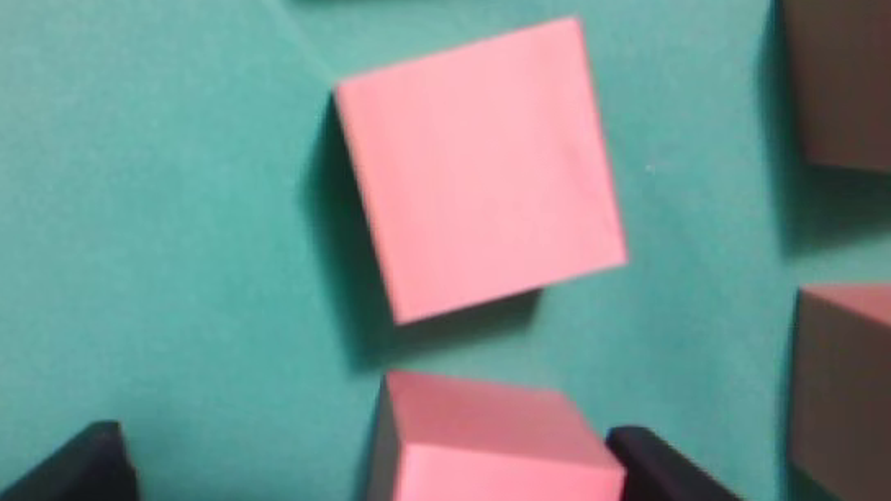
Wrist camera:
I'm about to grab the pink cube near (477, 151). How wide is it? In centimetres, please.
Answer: 3.0 centimetres
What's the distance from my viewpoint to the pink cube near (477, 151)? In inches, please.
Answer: 3.8 inches
